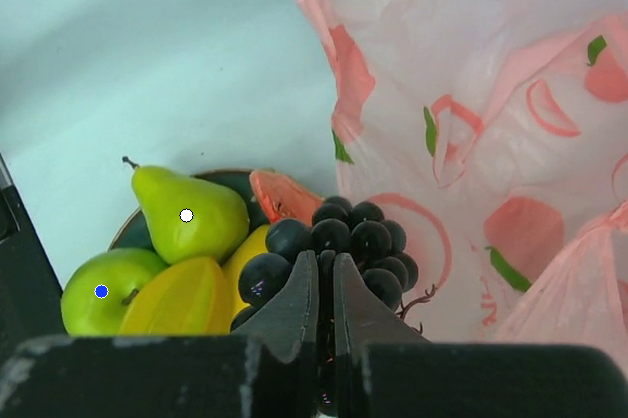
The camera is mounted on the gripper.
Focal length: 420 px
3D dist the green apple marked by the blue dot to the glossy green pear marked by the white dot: 75 mm.
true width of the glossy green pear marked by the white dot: 72 mm.
